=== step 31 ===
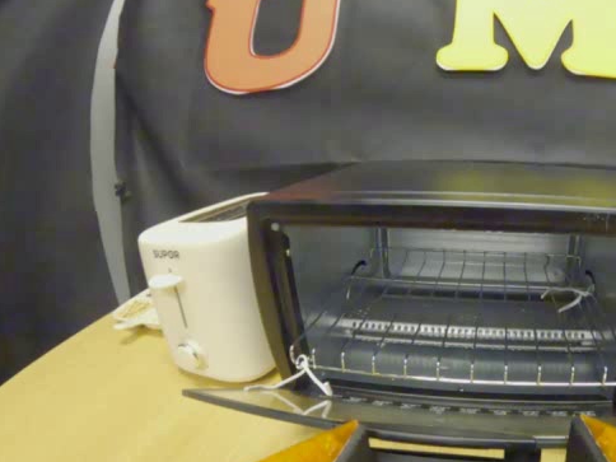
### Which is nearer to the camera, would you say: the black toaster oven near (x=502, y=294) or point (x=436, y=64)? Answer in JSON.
{"value": "black toaster oven near (x=502, y=294)"}

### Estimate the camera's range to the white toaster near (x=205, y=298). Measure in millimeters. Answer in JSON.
{"value_mm": 331}

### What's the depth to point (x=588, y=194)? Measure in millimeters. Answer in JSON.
{"value_mm": 213}

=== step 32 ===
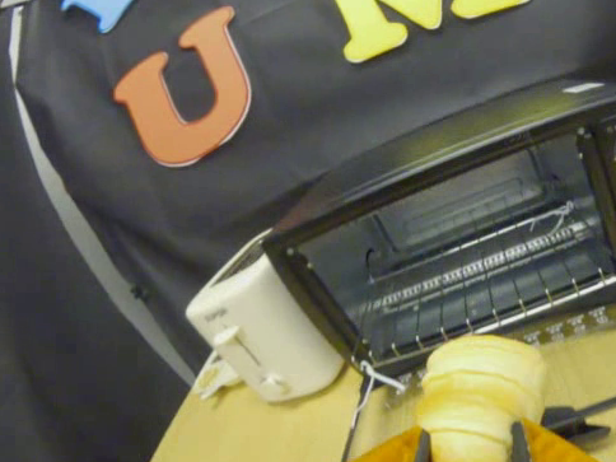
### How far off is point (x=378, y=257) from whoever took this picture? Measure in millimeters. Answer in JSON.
{"value_mm": 478}

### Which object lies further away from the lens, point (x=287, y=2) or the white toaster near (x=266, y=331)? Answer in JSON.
{"value": "point (x=287, y=2)"}

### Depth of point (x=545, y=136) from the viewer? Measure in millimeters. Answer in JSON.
{"value_mm": 238}

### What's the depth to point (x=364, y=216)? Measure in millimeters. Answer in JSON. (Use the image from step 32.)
{"value_mm": 306}

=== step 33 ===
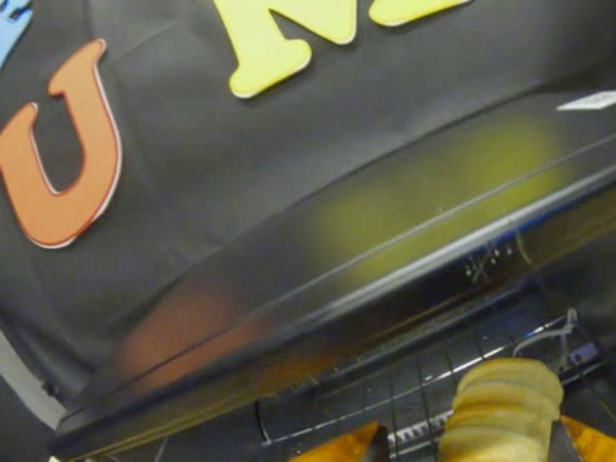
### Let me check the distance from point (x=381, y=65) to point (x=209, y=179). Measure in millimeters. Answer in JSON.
{"value_mm": 265}

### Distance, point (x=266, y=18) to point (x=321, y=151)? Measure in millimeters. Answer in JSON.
{"value_mm": 242}

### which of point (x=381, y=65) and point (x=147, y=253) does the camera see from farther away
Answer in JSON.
{"value": "point (x=147, y=253)"}

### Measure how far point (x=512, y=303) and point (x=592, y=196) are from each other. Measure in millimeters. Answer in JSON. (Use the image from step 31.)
{"value_mm": 180}

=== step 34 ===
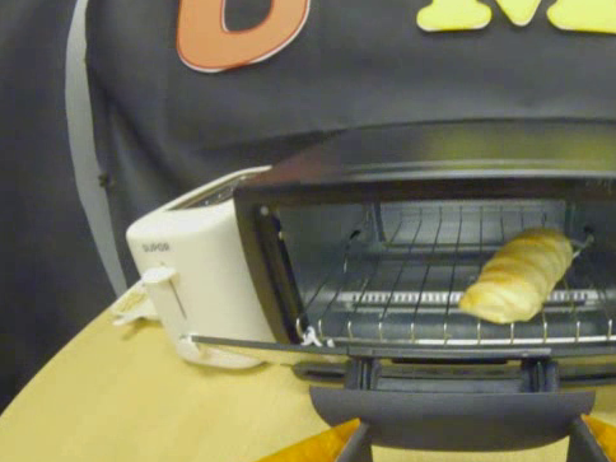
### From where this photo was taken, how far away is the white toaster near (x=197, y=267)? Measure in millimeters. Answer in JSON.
{"value_mm": 320}

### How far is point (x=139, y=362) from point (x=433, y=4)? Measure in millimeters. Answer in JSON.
{"value_mm": 669}

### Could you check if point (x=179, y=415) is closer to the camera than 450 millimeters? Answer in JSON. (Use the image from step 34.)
{"value": true}

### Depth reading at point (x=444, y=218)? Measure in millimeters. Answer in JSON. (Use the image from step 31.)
{"value_mm": 218}

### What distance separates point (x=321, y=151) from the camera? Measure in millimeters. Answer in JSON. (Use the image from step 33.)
{"value_mm": 499}

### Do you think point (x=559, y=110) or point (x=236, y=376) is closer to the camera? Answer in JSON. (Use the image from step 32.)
{"value": "point (x=559, y=110)"}

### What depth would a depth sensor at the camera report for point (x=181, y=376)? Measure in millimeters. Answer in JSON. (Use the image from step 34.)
{"value_mm": 371}

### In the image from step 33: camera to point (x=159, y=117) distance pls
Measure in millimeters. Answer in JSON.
{"value_mm": 547}

